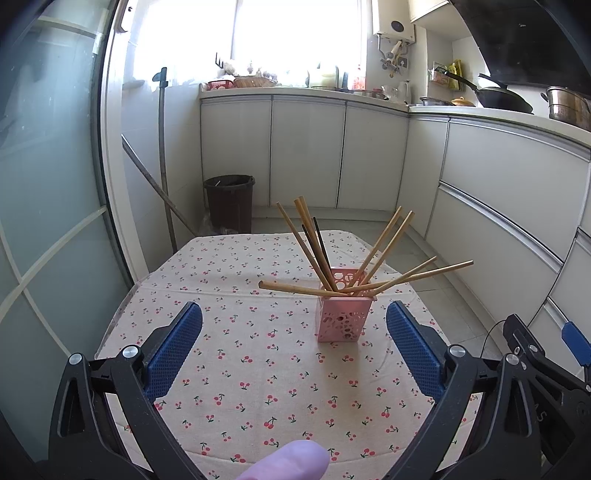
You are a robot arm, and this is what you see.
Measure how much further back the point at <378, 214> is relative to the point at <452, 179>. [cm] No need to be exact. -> ~60 cm
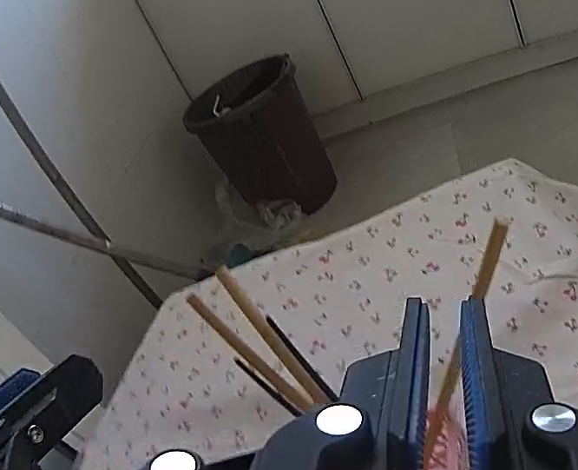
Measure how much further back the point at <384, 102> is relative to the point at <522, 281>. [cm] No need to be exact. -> ~83 cm
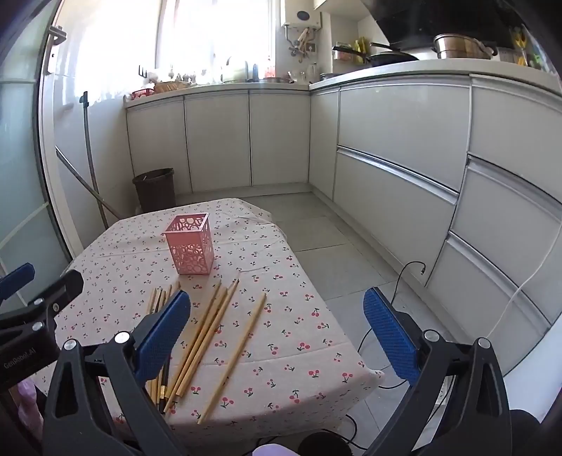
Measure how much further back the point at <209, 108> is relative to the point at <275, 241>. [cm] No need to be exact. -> ~59 cm
